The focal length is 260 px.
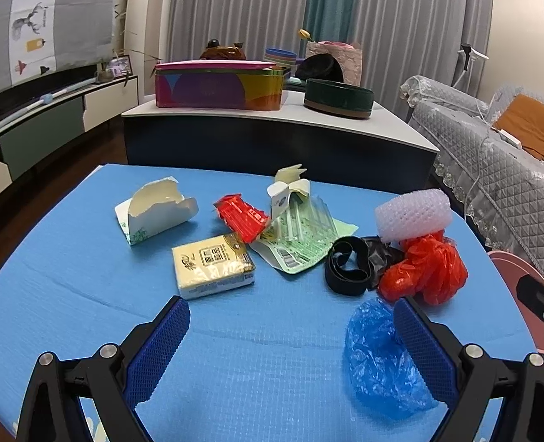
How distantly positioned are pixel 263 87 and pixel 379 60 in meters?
1.99

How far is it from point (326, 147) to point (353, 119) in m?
0.10

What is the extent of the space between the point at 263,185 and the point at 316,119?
0.465 ft

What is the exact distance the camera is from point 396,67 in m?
1.73

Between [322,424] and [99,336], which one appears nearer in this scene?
[322,424]

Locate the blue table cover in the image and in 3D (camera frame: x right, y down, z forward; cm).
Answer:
(84, 287), at (-20.6, 7.0, 21.7)

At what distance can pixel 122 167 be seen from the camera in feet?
1.43

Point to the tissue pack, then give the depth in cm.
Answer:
(213,265), 23.1 cm

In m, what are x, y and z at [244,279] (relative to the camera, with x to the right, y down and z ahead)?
(-0.027, 0.056, 0.239)

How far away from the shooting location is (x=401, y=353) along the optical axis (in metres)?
0.17

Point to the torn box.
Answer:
[154,213]

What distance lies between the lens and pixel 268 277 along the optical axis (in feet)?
0.85

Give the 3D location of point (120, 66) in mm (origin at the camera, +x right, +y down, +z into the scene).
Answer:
(-1083, -1072, 1321)

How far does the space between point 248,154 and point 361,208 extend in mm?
208

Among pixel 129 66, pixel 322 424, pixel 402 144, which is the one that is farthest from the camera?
pixel 129 66

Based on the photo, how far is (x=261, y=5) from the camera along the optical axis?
158.1 cm

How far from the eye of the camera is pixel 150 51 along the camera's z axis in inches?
57.94

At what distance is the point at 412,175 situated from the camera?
407mm

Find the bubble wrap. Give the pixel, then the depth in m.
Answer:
[413, 213], 0.244 m

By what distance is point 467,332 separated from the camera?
0.20 m

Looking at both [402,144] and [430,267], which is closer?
[430,267]

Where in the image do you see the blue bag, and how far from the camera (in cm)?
(375,370), 15.9 cm
